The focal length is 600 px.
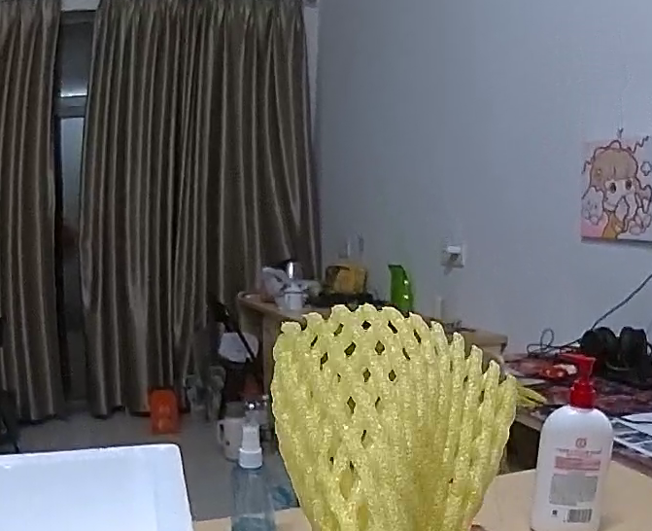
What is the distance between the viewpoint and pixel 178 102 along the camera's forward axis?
368.5 centimetres

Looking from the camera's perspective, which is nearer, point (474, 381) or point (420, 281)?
point (474, 381)

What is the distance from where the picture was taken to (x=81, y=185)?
3.520m

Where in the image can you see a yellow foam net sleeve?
(383, 442)

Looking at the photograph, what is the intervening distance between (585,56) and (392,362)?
6.151 ft

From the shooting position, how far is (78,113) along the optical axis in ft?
11.901

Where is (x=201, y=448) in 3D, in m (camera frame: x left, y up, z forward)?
(0.657, -0.927, 2.955)

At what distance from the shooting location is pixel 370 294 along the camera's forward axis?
3.181m

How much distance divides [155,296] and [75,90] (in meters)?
1.500

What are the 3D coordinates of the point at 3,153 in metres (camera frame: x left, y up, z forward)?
(1.984, 0.807, 3.315)

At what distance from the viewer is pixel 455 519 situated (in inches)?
4.32

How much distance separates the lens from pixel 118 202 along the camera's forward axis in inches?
140.21

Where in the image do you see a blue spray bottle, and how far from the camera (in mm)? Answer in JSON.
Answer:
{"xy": [254, 490], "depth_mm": 551}

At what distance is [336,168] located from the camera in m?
3.657

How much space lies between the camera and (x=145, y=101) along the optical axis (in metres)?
3.589

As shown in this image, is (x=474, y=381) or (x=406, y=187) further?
(x=406, y=187)

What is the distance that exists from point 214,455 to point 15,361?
1.532 metres

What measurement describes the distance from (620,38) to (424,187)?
1241 mm

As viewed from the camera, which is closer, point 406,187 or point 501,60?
point 501,60
